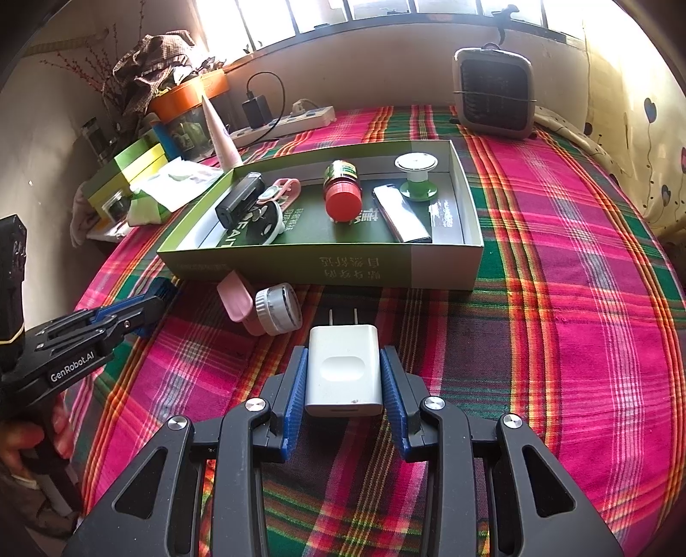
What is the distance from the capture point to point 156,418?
128 mm

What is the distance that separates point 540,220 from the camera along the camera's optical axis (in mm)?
164

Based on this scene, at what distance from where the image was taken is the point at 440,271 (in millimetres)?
134

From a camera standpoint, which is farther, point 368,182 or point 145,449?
point 368,182

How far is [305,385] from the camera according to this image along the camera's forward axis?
105mm

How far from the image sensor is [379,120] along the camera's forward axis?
1.270 ft

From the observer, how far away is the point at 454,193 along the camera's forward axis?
0.656ft

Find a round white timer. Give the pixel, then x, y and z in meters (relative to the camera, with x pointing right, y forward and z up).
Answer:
[276,309], at (-0.033, 0.134, -0.011)

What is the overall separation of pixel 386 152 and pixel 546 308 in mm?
190

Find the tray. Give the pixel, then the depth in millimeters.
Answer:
(386, 267), 141 millimeters

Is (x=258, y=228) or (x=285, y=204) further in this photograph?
(x=285, y=204)

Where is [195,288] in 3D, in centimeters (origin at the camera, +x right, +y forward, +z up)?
(-12.3, 20.0, 0.0)

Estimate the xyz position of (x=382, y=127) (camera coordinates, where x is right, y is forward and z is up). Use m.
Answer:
(0.065, 0.356, 0.251)

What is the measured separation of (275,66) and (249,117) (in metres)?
0.207

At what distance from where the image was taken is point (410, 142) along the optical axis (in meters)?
0.210

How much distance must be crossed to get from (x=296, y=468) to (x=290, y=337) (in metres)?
0.075

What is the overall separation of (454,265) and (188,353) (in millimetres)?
177

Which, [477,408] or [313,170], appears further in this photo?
[313,170]

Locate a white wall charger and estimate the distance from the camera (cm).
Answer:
[343,370], 10.6 cm

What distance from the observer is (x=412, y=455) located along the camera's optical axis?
64 millimetres
